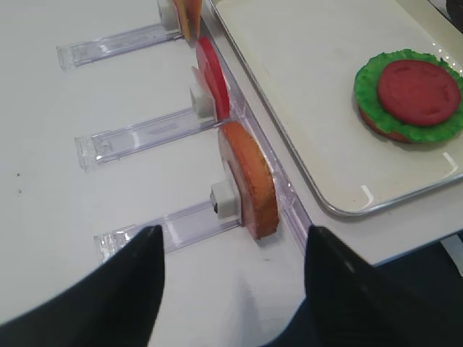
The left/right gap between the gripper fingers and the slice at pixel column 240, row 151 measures 0.006 metres right.
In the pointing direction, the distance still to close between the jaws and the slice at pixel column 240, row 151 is 0.135 metres.
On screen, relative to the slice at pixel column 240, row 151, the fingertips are lower.
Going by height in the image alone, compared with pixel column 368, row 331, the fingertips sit higher.
